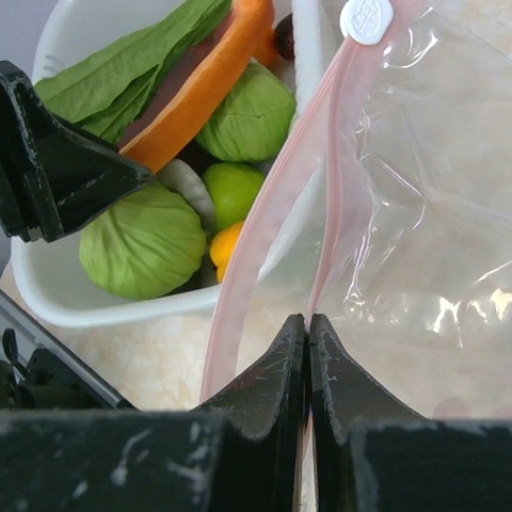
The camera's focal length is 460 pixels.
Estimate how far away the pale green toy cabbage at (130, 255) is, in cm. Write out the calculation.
Physical size ~ 9.4 cm
Endpoints: (93, 281), (195, 213)
Size in pixels = sqrt((195 - 93)**2 + (281 - 213)**2) = 123 px
Depth = focal length * physical size / size in pixels = 460 * 9.4 / 123 = 35.2 cm
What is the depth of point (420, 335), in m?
0.359
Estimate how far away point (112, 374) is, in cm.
50.6
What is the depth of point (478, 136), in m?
0.374
